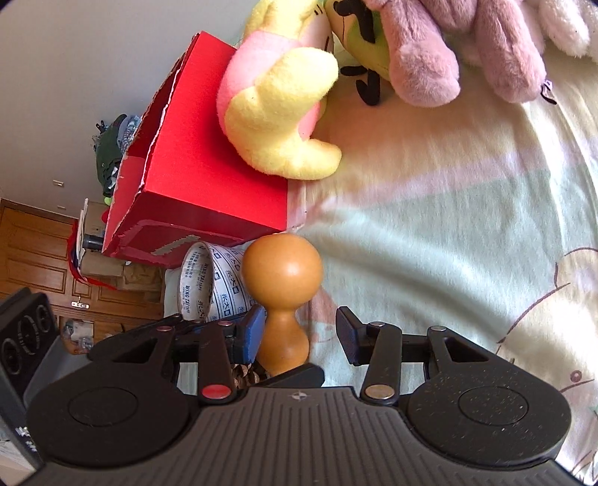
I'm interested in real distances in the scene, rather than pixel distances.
[INFO] pixel (375, 81) ↔ pixel (270, 71) distance: 3.9 inches.
[INFO] estimated 3D distance, pixel (238, 279) to pixel (318, 351): 3.3 inches.
[INFO] depth reading for pixel (253, 339): 4.0 inches.
[INFO] pixel (253, 339) to pixel (349, 29) dist: 8.1 inches.
[INFO] pixel (270, 71) or pixel (344, 135) in front: Pixel (270, 71).
